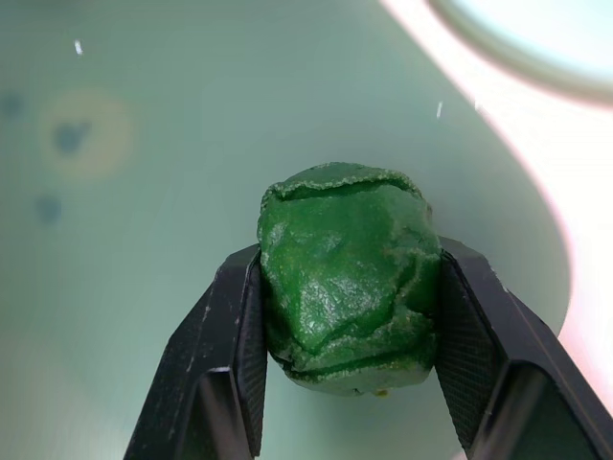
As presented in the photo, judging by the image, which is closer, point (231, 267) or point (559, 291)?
point (231, 267)

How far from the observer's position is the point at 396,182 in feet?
0.279

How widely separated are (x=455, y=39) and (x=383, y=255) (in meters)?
0.157

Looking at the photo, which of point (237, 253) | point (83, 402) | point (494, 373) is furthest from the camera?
point (83, 402)

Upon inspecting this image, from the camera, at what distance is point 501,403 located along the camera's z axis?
6.1 cm

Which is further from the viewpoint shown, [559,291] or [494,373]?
[559,291]

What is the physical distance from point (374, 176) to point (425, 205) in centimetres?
1.4

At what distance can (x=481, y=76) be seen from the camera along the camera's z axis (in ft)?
0.580

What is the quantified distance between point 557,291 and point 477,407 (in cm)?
9.6

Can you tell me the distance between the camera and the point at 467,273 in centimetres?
7.3

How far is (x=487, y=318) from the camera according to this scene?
6.3 centimetres

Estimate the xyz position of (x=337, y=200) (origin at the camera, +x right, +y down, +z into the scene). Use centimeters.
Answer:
(0.8, -0.6, 7.9)

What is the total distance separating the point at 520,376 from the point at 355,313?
0.028 metres

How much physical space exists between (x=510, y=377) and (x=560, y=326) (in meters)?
0.094

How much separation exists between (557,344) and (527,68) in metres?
0.158

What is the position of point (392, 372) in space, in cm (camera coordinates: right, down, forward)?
(1.8, 2.8, 7.4)

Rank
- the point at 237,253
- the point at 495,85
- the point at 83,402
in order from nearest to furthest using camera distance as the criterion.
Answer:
the point at 237,253, the point at 83,402, the point at 495,85

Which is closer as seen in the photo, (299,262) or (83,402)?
(299,262)

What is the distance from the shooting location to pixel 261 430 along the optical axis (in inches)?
2.94

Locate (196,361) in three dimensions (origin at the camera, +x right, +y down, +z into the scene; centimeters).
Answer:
(-1.7, 2.1, 6.1)

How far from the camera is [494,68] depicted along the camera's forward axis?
176 millimetres

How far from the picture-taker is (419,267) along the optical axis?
0.246 feet

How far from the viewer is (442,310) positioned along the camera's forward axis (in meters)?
0.078
